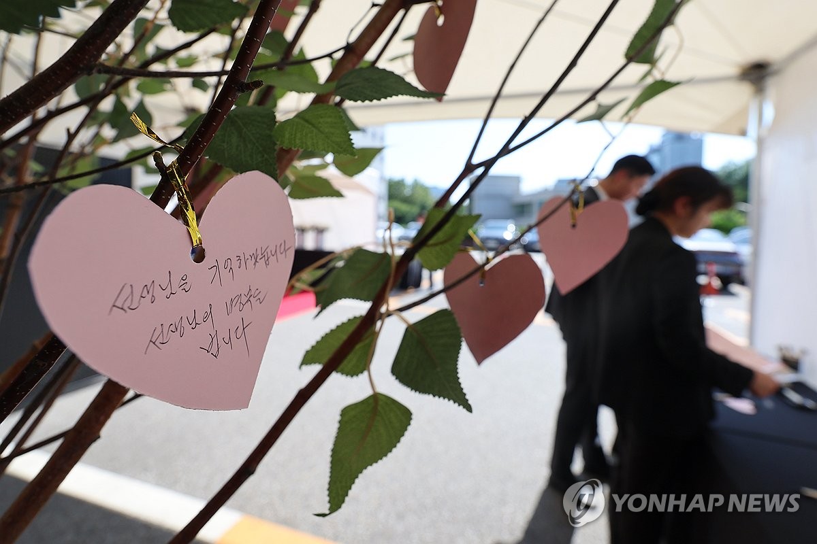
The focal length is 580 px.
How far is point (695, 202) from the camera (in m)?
2.192
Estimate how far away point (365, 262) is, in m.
0.670
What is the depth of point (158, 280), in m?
0.462
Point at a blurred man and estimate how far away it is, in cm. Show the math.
Location: (584, 343)
Opposite edges: (562, 490), (618, 160)
Size in the image = sqrt((618 - 562)^2 + (490 - 160)^2) = 335 px
Real size ≈ 168.0 cm
Depth = focal length * real size / size in the image = 580 * 168.0 / 335 = 290.9 cm
